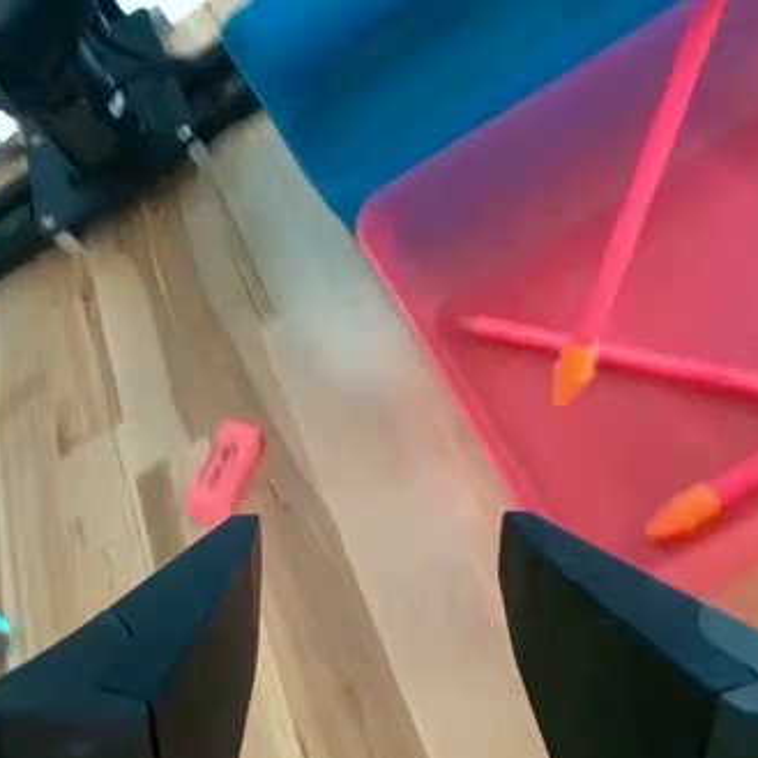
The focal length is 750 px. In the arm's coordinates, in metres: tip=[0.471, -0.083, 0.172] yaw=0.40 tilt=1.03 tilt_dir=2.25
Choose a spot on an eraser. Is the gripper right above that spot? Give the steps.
Eraser: pixel (220, 471)
Where the gripper would land: (581, 755)
Offset right in the picture ≈ -0.140 m
Offset up in the picture ≈ 0.134 m
Picture right, in the arm's axes = (cos(yaw), sin(yaw)) = (cos(0.40), sin(0.40)) = (0.921, 0.389)
Picture up, in the arm's axes = (-sin(yaw), cos(yaw)) = (-0.389, 0.921)
Move = offset right * picture right + offset up * picture up = -0.140 * (0.921, 0.389) + 0.134 * (-0.389, 0.921) = (-0.181, 0.069) m
Target = tip + move = (0.471, -0.083) + (-0.181, 0.069) = (0.290, -0.014) m
Distance to move = sqrt((-0.181)^2 + 0.069^2) = 0.194 m
Lined up (within 0.02 m)? 0.194 >= 0.02, so no
